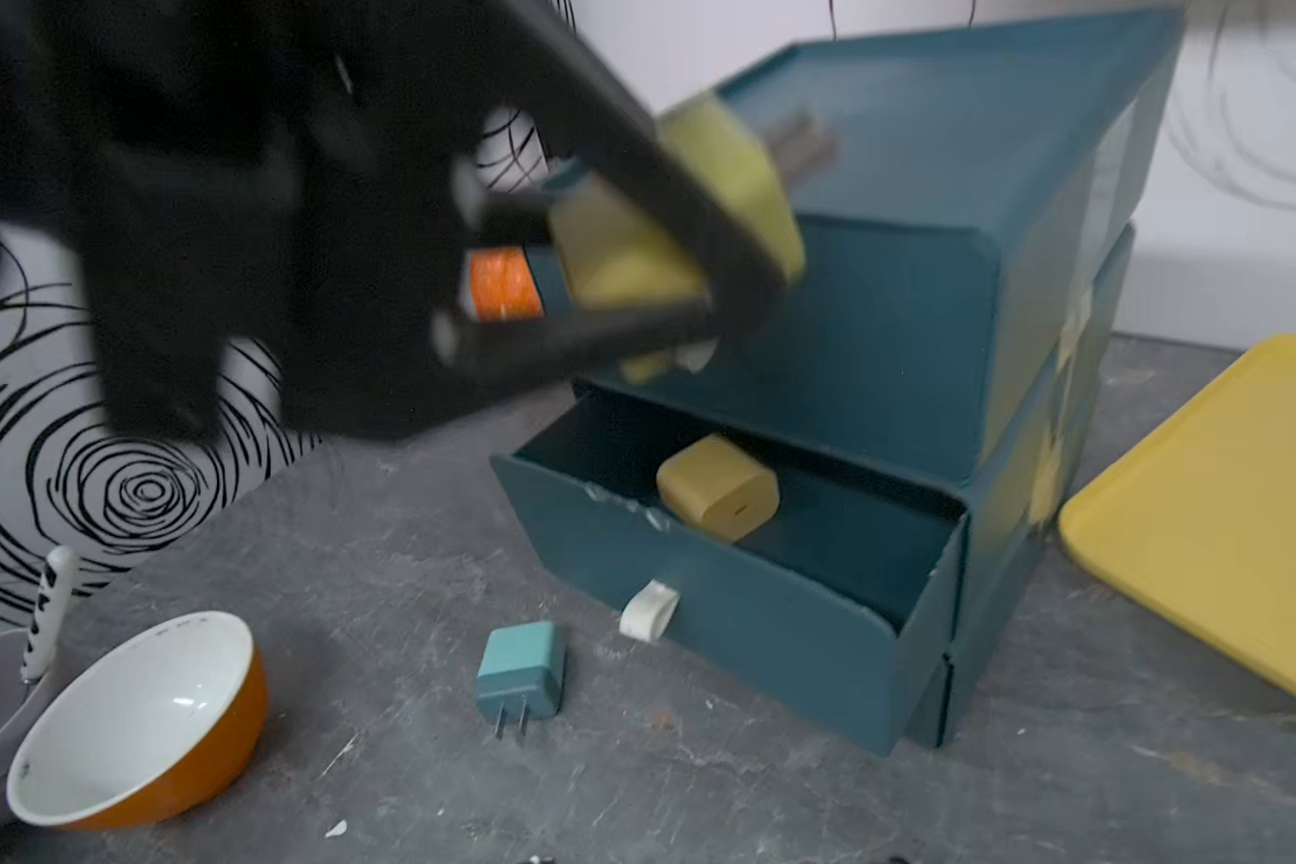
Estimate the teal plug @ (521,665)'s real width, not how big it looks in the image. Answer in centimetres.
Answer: 4.6 cm
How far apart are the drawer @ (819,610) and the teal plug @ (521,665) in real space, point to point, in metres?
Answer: 0.208 m
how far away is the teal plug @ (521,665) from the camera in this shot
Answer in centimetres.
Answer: 34.3 cm
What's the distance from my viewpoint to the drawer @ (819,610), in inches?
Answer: 7.5 in
